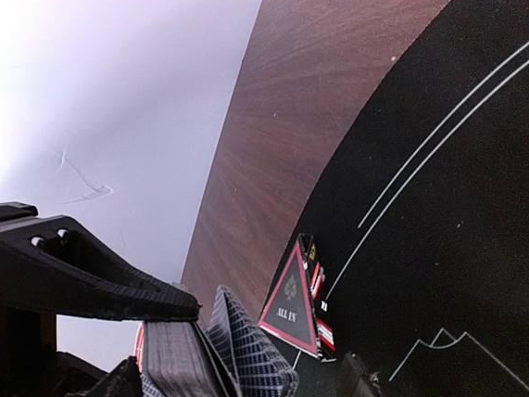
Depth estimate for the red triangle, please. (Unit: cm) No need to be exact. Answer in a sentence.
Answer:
The red triangle sits about 14 centimetres away.
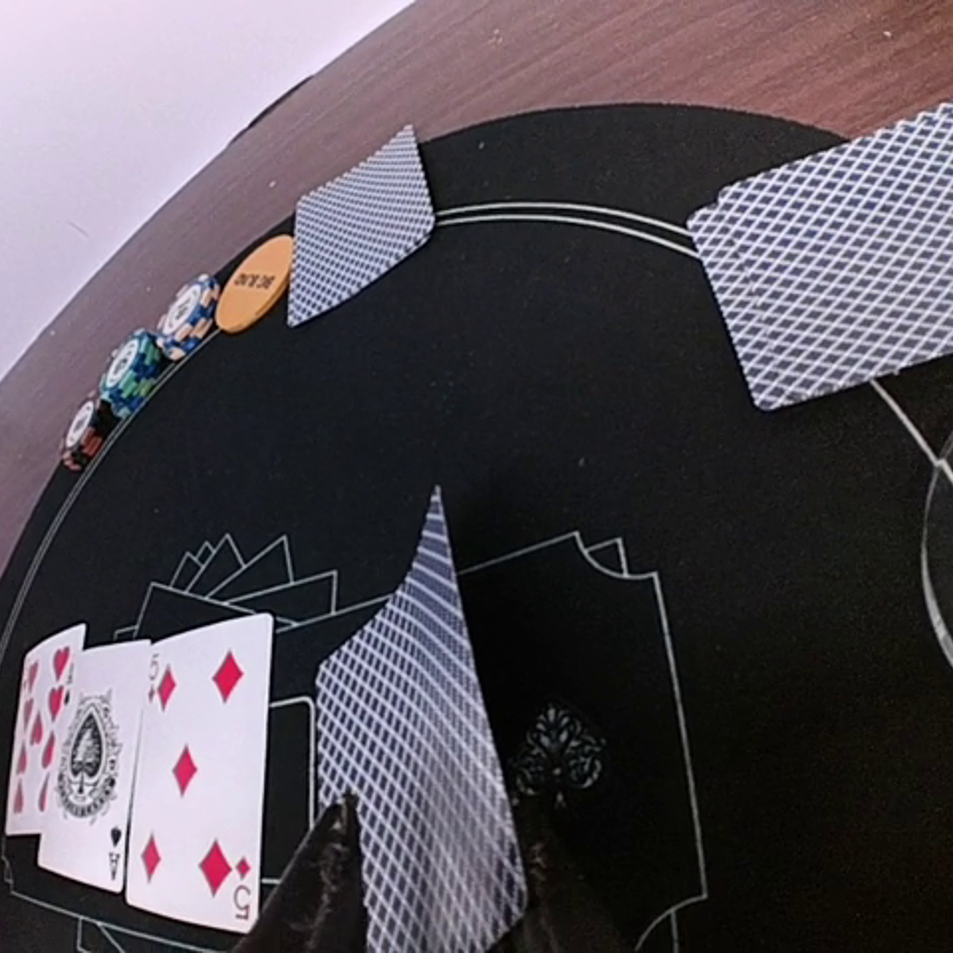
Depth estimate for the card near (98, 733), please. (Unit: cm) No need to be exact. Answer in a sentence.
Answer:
The card near (98, 733) sits about 20 centimetres away.
